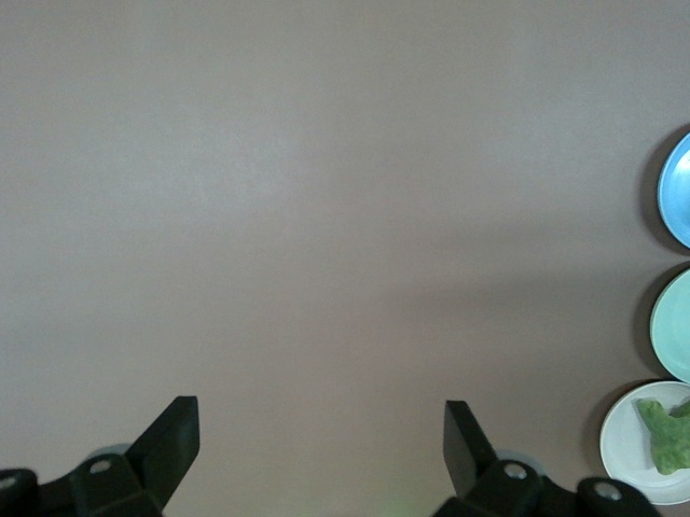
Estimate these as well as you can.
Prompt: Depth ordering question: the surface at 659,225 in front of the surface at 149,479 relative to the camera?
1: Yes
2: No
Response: 2

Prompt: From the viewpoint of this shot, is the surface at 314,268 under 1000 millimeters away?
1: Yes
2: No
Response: 1

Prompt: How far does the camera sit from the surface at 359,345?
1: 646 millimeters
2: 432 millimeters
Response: 1

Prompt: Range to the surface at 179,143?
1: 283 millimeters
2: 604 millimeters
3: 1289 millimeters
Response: 2

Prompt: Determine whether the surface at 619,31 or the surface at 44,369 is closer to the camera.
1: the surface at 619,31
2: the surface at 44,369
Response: 1

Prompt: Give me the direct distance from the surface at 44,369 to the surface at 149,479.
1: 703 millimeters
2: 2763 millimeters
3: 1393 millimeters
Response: 1

